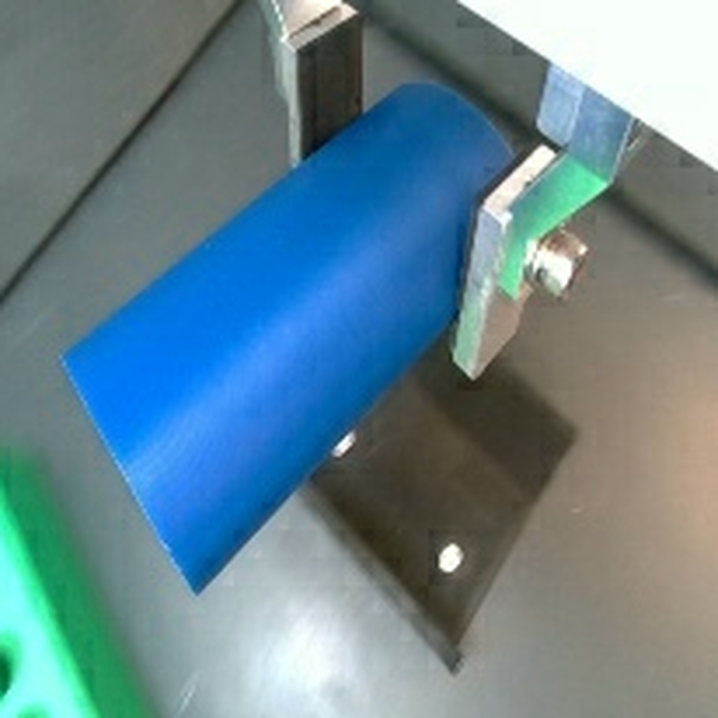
**Question:** So how far away from us is the spot at (109, 521) in this picture?
**Answer:** 0.322 meters

**Question:** depth from camera for the spot at (503, 95)
**Answer:** 0.351 meters

**Question:** What distance separates the spot at (677, 301) from the camera?
**Answer:** 0.317 meters

